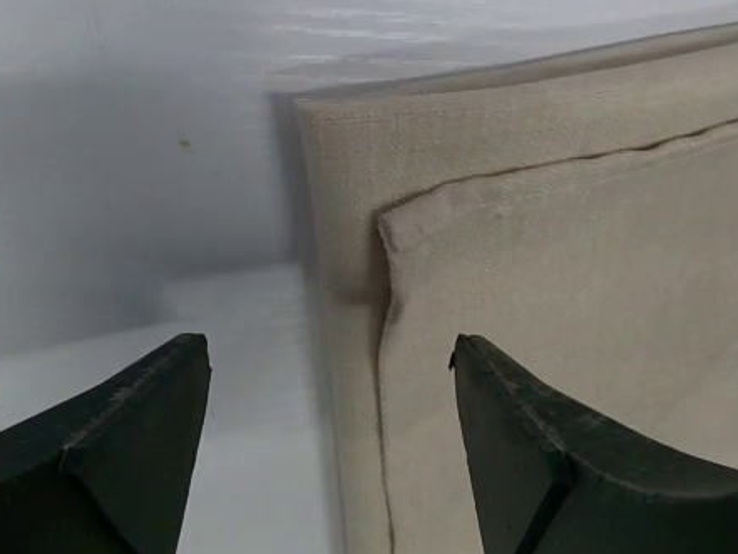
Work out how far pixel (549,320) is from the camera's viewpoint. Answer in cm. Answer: 20.4 cm
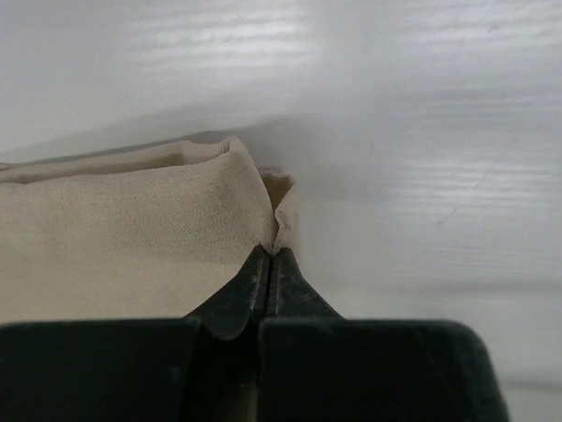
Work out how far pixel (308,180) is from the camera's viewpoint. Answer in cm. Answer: 17.3 cm
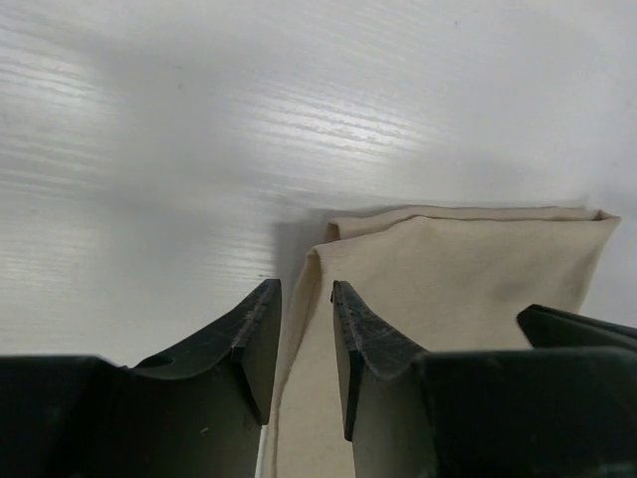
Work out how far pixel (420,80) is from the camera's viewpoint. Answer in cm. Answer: 20.7 cm
